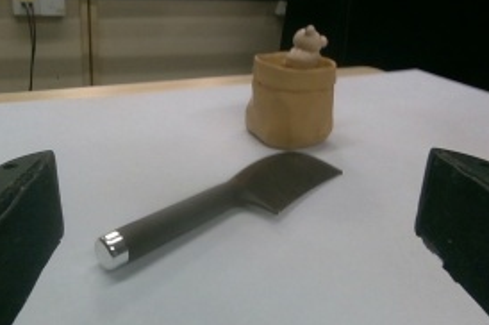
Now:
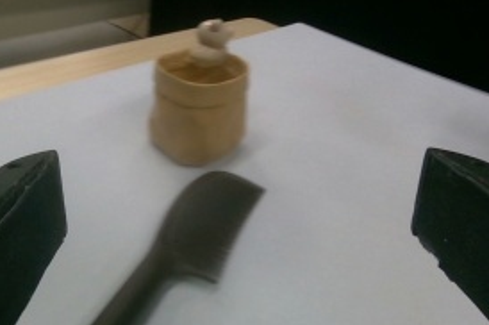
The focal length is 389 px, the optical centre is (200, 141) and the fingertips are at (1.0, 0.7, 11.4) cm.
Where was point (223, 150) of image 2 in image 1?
[309, 139]
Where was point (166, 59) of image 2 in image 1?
[265, 58]
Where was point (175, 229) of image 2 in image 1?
[250, 175]
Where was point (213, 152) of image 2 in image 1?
[297, 136]
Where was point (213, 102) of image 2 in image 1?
[299, 87]
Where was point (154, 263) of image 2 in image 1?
[227, 187]
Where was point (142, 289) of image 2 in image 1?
[212, 199]
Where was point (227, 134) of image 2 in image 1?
[312, 122]
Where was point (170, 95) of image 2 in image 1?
[263, 80]
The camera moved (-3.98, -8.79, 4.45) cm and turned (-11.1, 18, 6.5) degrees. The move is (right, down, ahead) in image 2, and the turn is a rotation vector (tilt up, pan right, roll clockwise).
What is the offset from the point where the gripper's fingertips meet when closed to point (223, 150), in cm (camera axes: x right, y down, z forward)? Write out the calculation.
Same point in image 1: (309, 139)
Lens distortion: small
With the camera's turn undone = (309, 139) rotated by (11.1, -18, -6.5) degrees = (180, 58)
Parallax in y = 58 − 150 = -92 px
Pixels from centre = 58 − 141 = -83 px
Depth = (focal length × move down − pixels from centre × move ahead) / parallax = (389 × (-8.79) − (-83) × 4.45) / (-92) = (-3419.31 − (-369.35)) / (-92) = -3049.96 / (-92) = 33.2 cm
Right of the camera = (x − centre x) × depth / focal length = (223 − 200) × 33.2 / 389 = 2.0 cm
Down from the camera = (y − centre y) × depth / focal length = (150 − 141) × 33.2 / 389 = 0.8 cm
Offset = (right, down, depth) − fingertips = (2.0, 0.8, 33.2) − (1.0, 0.7, 11.4) = (1.0, 0.1, 21.8) cm
Would closing now pinch that exact spot? no
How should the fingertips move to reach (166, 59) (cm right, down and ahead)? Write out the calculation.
Same point in image 1: (265, 58)
Lens distortion: small
With the camera's turn undone = (265, 58) rotated by (11.1, -18, -6.5) degrees = (127, -26)
Parallax in y = -26 − 59 = -85 px
Pixels from centre = -26 − 141 = -167 px
Depth = (focal length × move down − pixels from centre × move ahead) / parallax = (389 × (-8.79) − (-167) × 4.45) / (-85) = (-3419.31 − (-743.15)) / (-85) = -2676.16 / (-85) = 31.5 cm
Right of the camera = (x − centre x) × depth / focal length = (166 − 200) × 31.5 / 389 = -2.8 cm
Down from the camera = (y − centre y) × depth / focal length = (59 − 141) × 31.5 / 389 = -6.6 cm
Offset = (right, down, depth) − fingertips = (-2.8, -6.6, 31.5) − (1.0, 0.7, 11.4) = (-3.8, -7.3, 20.1) cm
Would closing now pinch that exact spot? no
